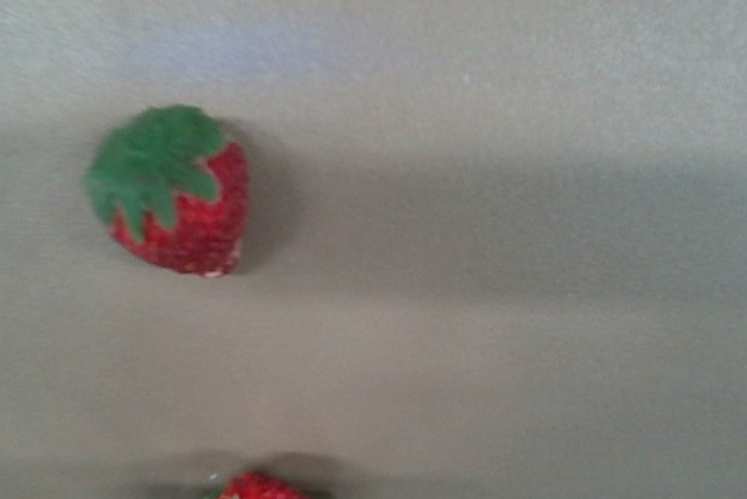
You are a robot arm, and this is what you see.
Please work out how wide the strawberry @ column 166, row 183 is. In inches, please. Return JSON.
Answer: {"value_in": 1.2}
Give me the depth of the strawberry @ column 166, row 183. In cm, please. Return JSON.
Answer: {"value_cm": 10.8}
